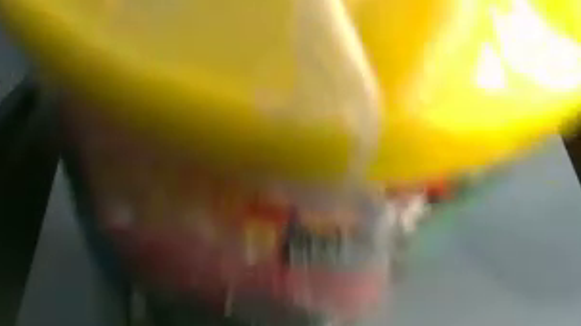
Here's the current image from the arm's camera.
### The surface at <461, 231>: more than 8 in from the lens or not?
Yes.

### Let me know the depth of the surface at <64, 217>. Answer in a sentence.
The surface at <64, 217> sits about 10.0 in away.

### What's the distance from my viewpoint to the surface at <60, 252>? Answer in a sentence.
The surface at <60, 252> sits about 9.5 in away.

### Quick check: how far is the surface at <401, 303> from the surface at <461, 231>? Tell me briefly.
roughly 1.7 in

### How far into the scene is the surface at <535, 273>, counting from the camera? Tell me briefly.
Somewhere near 10.4 in.

### Can you measure the surface at <535, 273> to the surface at <60, 252>? Tell me briefly.
Best guess: 7.5 in.

### Range to the surface at <401, 303>? Answer in a sentence.
The surface at <401, 303> sits about 9.9 in away.

